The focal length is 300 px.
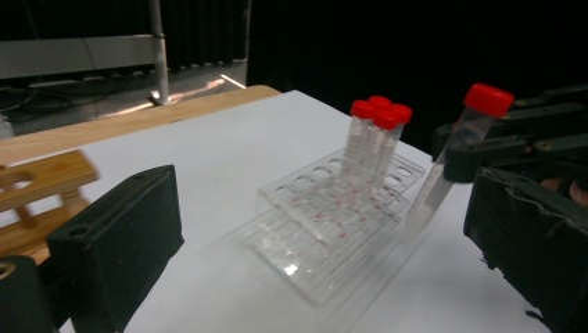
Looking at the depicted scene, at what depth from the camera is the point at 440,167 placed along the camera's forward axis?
18.5 centimetres

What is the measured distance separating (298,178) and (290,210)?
0.144 ft

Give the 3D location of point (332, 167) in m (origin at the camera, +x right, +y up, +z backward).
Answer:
(0.037, -0.001, -0.287)

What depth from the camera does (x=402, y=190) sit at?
0.894 ft

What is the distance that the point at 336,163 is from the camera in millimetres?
297

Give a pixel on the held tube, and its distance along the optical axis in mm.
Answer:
(469, 132), 168 mm

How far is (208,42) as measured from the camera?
225.7 centimetres

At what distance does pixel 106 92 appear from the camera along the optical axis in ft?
5.796

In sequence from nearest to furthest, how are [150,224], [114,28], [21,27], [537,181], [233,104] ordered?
[150,224], [537,181], [233,104], [21,27], [114,28]

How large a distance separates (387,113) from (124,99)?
183.7cm

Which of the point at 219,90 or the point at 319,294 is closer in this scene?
the point at 319,294

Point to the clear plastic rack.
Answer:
(326,229)

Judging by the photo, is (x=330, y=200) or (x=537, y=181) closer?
(x=537, y=181)

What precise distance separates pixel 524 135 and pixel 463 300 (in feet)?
0.529

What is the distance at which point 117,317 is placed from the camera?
0.212 ft

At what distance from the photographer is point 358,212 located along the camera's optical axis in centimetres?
23.8

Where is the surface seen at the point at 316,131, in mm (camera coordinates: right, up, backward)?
(39, 58, -493)

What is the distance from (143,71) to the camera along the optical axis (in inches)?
81.53

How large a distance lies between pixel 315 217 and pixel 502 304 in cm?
20.1
